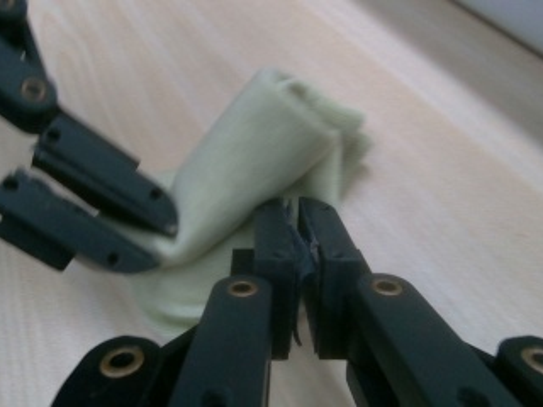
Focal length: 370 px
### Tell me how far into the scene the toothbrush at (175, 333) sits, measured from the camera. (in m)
Not in view.

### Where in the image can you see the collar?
Collar not visible.

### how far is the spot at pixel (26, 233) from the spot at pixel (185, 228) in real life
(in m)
0.04 m.

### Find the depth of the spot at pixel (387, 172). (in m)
0.14 m.

